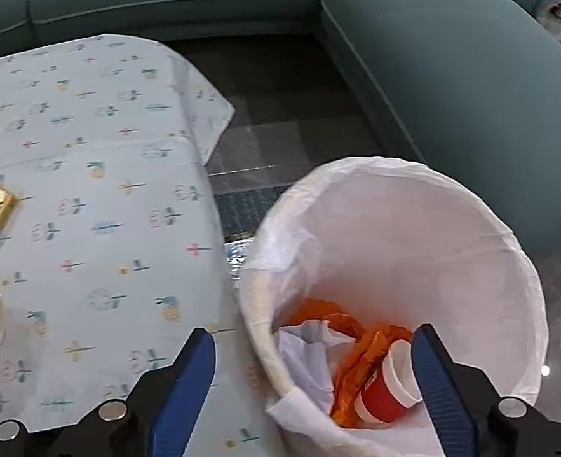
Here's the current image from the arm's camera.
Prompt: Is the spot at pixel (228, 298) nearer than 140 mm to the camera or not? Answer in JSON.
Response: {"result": false}

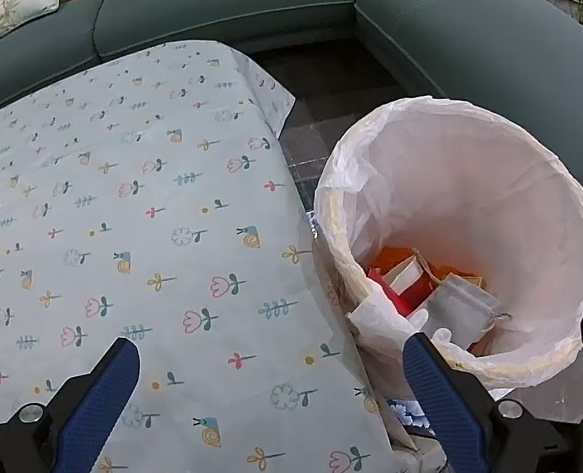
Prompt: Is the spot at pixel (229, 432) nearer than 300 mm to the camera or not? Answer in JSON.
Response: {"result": true}

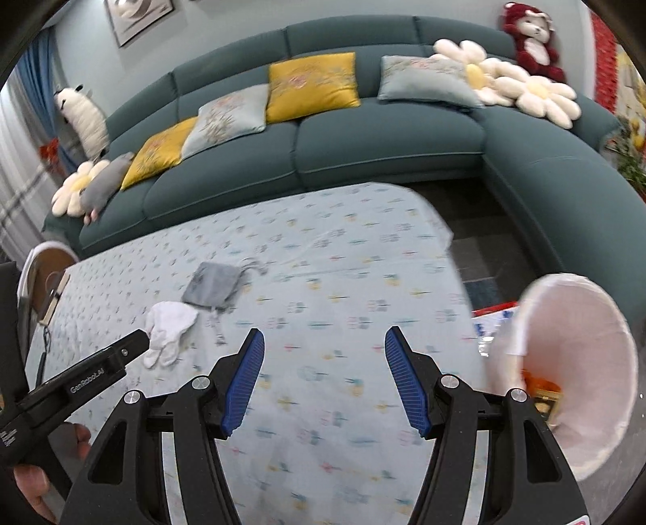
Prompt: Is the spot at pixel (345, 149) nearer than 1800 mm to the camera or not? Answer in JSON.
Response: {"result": true}

